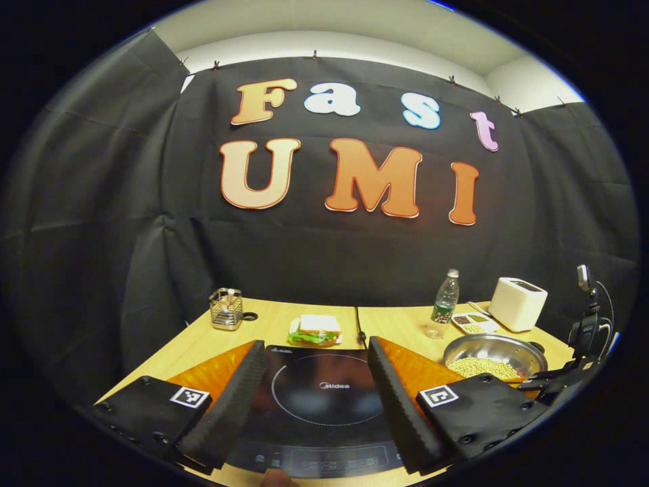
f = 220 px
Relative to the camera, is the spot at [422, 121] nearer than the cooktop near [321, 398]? no
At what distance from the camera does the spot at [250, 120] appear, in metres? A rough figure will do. 0.74 m
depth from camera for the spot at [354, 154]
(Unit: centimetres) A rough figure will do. 75 cm
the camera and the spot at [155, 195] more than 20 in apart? yes
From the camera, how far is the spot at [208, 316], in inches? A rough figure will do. 22 in
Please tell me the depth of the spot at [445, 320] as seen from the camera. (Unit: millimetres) 497 mm
